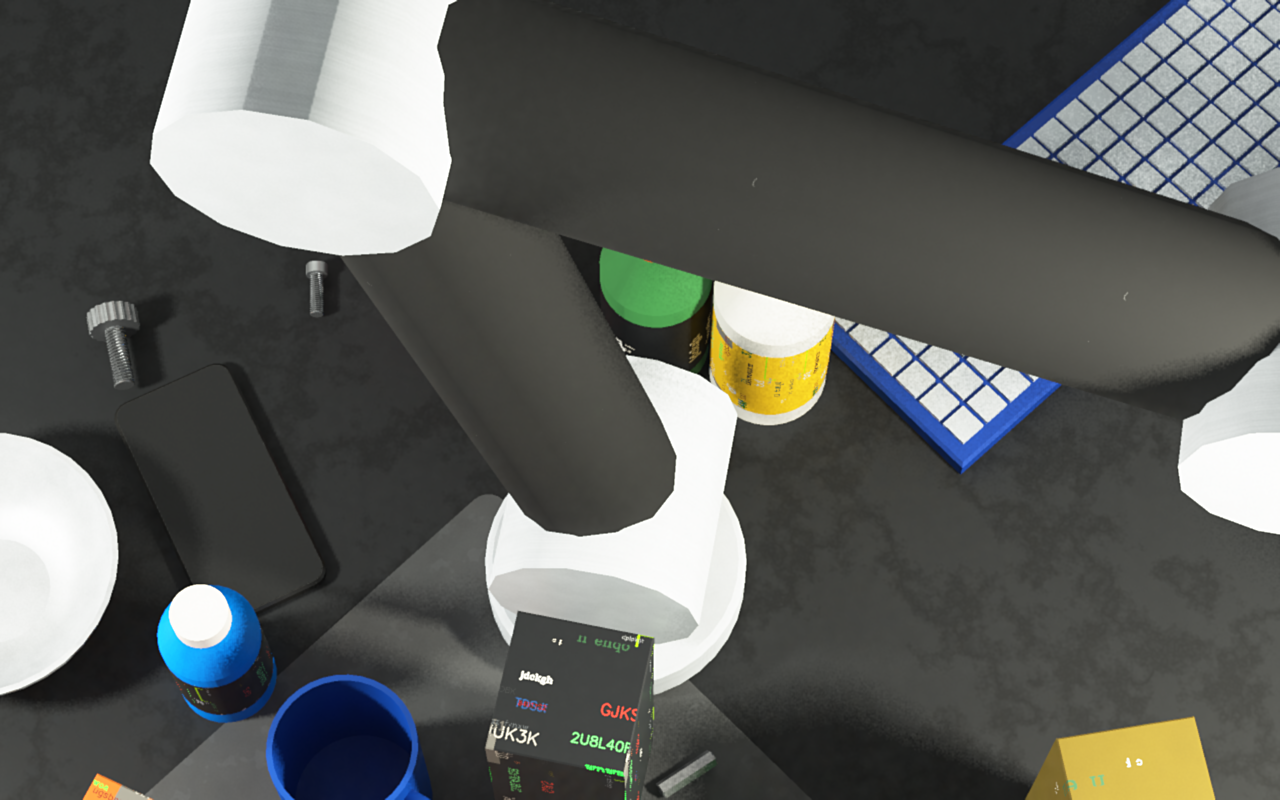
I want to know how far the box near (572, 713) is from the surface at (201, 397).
Looks like 1.2 ft.
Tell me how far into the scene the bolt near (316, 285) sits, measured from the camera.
I'd say 5.2 ft.
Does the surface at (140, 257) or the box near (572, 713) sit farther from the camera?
That would be the surface at (140, 257).
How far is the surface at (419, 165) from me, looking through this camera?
It's 3.2 ft away.
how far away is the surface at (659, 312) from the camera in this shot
I'd say 4.8 ft.
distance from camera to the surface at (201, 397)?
Approximately 5.1 ft.
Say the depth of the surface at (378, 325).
Depth: 5.2 ft.
